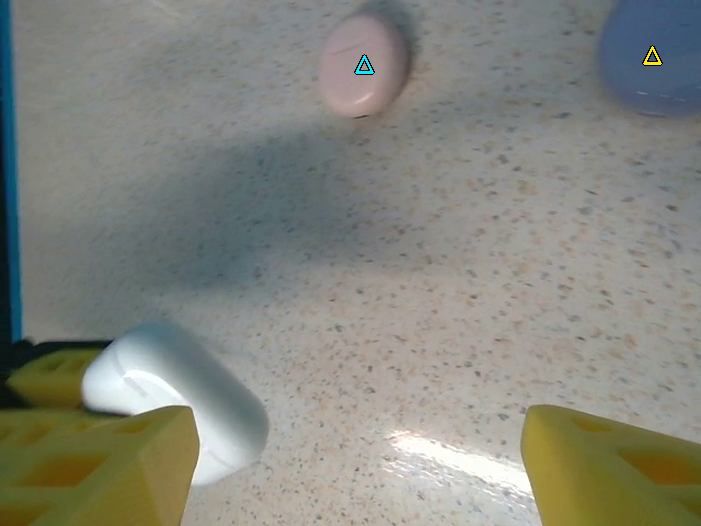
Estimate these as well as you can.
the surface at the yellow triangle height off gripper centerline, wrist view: 2.9 inches up
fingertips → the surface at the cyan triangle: 6.7 inches
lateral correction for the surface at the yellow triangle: right
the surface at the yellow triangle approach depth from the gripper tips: 3.3 inches
